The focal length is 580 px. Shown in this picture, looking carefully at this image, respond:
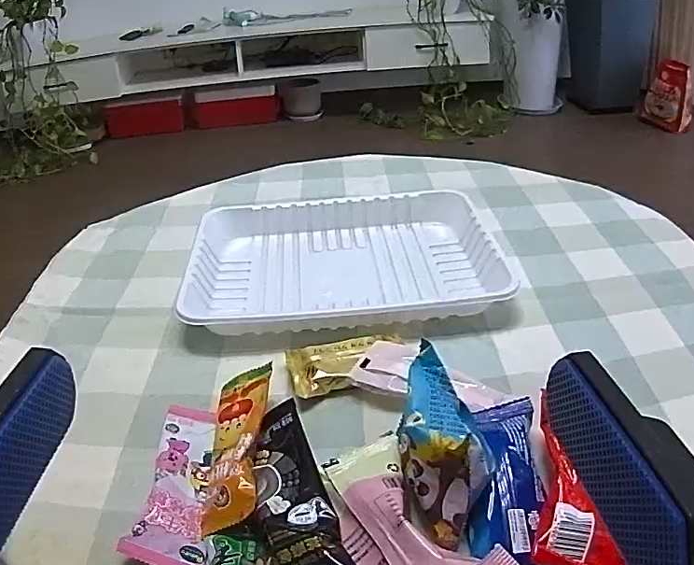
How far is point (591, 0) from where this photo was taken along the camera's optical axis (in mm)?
2288

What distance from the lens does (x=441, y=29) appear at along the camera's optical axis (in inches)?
94.97

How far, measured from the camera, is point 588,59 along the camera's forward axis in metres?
2.479

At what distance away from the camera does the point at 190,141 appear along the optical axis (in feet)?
7.944

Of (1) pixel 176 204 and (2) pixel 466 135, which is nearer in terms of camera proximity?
(1) pixel 176 204

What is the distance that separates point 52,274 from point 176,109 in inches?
81.45

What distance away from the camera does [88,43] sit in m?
2.191

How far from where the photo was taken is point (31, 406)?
0.093 meters

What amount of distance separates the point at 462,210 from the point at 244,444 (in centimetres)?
36.8

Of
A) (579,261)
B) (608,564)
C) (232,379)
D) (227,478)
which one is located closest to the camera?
(608,564)

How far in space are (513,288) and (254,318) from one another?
21.6cm

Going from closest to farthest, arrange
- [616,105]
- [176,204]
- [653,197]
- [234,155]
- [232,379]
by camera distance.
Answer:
[232,379] → [176,204] → [653,197] → [234,155] → [616,105]

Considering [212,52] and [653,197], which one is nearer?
[653,197]

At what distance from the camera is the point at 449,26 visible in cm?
241.5

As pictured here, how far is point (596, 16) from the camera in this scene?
7.556ft

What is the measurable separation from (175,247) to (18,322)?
0.200 metres

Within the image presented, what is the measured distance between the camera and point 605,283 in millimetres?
531

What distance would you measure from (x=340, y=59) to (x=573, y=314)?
2.274 m

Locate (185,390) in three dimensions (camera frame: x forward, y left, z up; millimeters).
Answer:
(435, 125, -87)

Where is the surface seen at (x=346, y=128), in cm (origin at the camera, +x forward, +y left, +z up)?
(247.3, -0.1, 67.6)

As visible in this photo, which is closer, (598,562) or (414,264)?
(598,562)

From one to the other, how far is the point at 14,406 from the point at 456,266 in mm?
501

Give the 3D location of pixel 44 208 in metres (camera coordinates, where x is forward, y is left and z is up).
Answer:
(1.939, 1.135, 0.248)
